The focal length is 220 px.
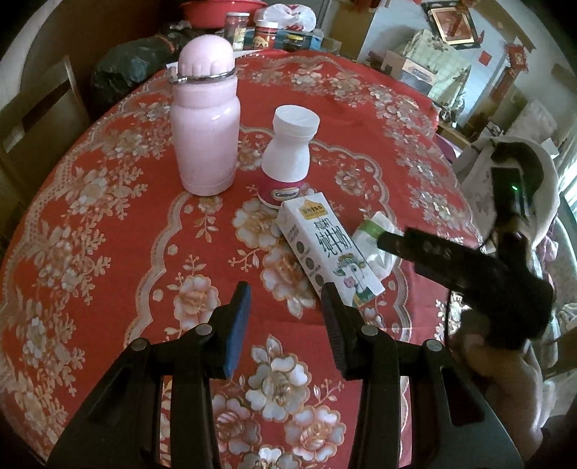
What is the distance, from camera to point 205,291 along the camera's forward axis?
0.606 ft

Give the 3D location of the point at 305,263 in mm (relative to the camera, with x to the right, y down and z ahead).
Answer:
(18, 25, 198)

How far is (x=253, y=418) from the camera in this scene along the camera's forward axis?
0.135 meters

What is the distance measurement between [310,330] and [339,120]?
39.3 centimetres

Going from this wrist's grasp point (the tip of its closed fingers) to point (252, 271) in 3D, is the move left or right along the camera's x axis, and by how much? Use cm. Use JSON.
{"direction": "left", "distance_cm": 3.1}

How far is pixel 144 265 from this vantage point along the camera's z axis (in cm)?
18.2

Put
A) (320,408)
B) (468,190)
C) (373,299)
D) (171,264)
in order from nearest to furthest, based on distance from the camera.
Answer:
1. (320,408)
2. (171,264)
3. (373,299)
4. (468,190)

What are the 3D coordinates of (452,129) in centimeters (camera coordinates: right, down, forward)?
(214.6, -136.7, 200.5)

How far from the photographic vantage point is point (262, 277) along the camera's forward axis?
0.667 ft

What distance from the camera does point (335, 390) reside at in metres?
0.159

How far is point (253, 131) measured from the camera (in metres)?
0.320

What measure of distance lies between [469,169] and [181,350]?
1135mm

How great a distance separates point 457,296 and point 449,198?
8.52 inches

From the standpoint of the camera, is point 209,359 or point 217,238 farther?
point 217,238

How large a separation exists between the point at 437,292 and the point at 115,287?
0.370m

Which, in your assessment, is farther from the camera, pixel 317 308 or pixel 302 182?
pixel 302 182

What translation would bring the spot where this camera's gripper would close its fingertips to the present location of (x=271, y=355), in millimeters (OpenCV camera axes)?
(-11, 66, 38)

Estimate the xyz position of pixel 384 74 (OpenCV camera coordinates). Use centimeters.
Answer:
(31.0, -50.4, 50.7)

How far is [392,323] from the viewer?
201mm

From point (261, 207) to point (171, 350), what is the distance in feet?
0.632

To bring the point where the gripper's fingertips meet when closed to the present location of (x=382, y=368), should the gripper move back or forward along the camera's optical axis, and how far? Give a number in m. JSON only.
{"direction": "back", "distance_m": 0.073}

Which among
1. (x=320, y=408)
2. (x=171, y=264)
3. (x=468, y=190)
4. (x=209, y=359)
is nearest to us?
(x=209, y=359)

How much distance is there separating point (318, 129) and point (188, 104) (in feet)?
0.885

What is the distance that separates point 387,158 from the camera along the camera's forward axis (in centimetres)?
36.2

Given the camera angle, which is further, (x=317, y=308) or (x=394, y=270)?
(x=394, y=270)

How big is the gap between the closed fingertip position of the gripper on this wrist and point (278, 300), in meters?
0.069

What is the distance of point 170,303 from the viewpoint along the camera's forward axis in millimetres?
172
